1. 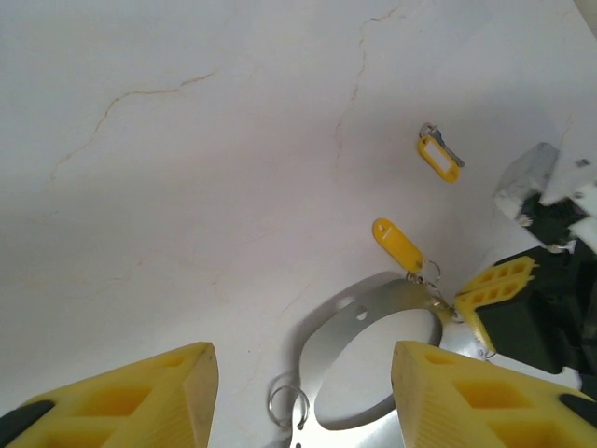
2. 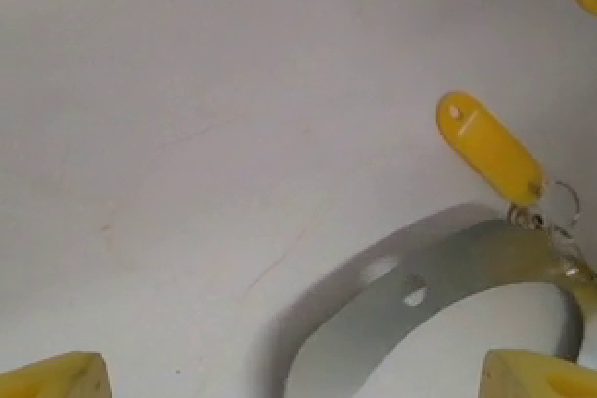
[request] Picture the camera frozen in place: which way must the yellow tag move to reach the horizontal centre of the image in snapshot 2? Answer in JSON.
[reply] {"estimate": "left"}
